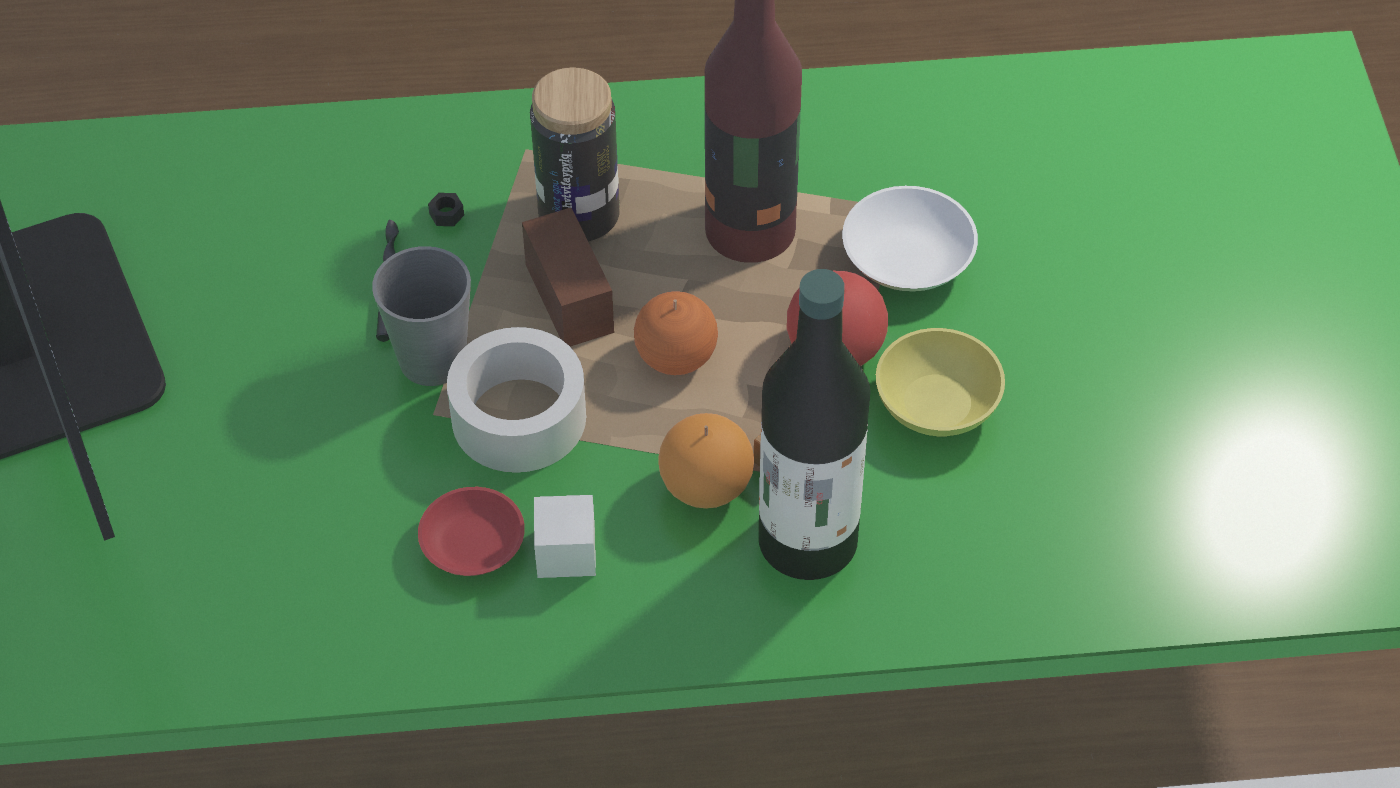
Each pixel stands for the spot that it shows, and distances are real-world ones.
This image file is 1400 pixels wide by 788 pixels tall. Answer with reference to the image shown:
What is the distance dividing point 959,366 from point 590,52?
4.506 ft

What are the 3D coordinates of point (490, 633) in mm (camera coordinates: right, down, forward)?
(-155, 178, 1848)

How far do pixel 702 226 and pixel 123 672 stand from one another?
60.5cm

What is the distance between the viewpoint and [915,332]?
1976 millimetres

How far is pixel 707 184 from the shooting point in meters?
2.024

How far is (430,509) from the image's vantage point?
6.212ft

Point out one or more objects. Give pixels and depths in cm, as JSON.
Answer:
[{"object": "bottle", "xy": [813, 441], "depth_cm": 173.4}, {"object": "jar", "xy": [576, 148], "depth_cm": 197.8}]

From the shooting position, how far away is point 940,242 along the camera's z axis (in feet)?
6.788

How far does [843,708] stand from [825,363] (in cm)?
101.9

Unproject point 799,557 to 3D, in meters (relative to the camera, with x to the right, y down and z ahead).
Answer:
(0.074, 0.122, 1.852)

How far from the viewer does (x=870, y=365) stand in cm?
199.8

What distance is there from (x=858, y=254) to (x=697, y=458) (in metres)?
0.279

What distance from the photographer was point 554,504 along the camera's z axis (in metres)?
1.865

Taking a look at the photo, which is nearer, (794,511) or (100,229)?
(794,511)

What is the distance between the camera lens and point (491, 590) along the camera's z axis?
1.871 m

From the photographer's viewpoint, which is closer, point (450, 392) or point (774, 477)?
point (774, 477)

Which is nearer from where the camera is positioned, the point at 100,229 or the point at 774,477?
the point at 774,477

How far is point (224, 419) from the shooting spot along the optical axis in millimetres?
1968
